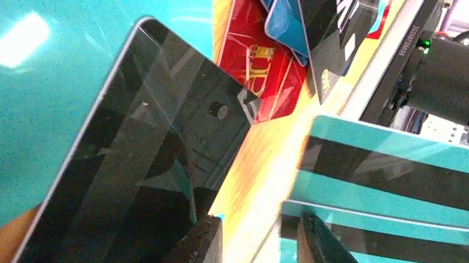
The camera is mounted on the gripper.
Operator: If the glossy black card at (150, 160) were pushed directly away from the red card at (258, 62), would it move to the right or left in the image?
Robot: left
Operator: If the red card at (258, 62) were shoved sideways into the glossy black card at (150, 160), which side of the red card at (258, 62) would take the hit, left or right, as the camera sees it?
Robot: left
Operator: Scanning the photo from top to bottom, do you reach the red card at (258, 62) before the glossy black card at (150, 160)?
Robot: yes
